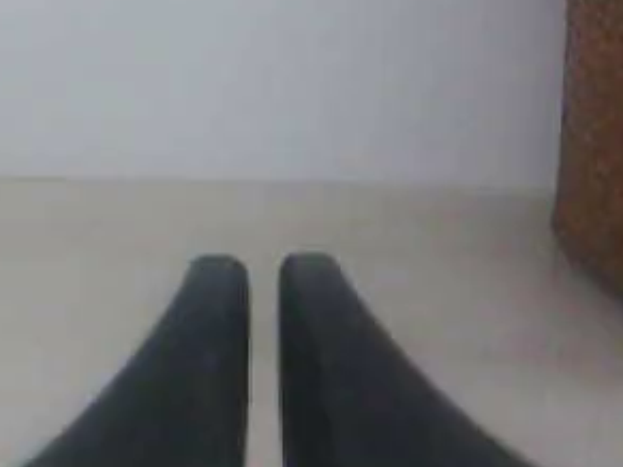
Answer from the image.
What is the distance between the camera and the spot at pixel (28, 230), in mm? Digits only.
647

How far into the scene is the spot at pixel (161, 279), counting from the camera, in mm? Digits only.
600

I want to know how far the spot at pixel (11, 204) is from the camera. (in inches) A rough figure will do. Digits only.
27

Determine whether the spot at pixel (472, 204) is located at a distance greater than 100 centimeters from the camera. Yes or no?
No

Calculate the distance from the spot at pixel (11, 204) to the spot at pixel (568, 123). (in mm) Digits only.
348

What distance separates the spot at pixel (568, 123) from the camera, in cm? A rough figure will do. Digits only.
59

